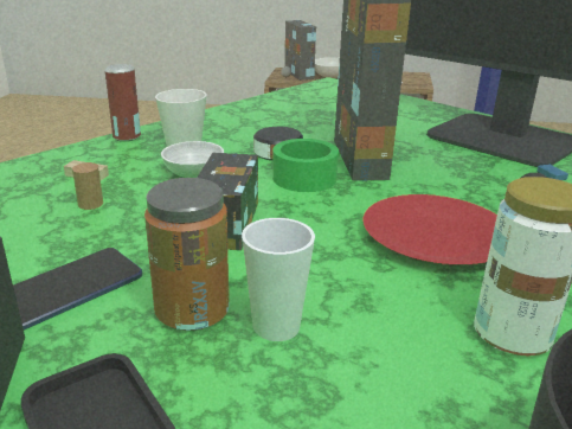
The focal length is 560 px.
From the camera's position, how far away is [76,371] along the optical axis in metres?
0.47

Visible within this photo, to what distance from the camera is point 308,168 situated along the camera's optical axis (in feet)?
2.68

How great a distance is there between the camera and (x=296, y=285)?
0.51m

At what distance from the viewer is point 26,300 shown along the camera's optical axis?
22.26 inches

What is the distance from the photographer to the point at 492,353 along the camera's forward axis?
54.0 cm

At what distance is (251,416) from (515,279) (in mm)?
252

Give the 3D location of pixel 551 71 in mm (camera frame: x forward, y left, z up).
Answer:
(949, -424, 231)

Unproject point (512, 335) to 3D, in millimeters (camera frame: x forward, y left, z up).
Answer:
(524, -199, -107)

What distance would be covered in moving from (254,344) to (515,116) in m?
0.71

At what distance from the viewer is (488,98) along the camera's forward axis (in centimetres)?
271.4

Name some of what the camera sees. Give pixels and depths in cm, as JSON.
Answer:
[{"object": "jar", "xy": [187, 253], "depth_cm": 49.9}, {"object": "can", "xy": [122, 102], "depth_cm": 97.3}]

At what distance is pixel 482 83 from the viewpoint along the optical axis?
8.822 feet

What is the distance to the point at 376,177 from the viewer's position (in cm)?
87.4
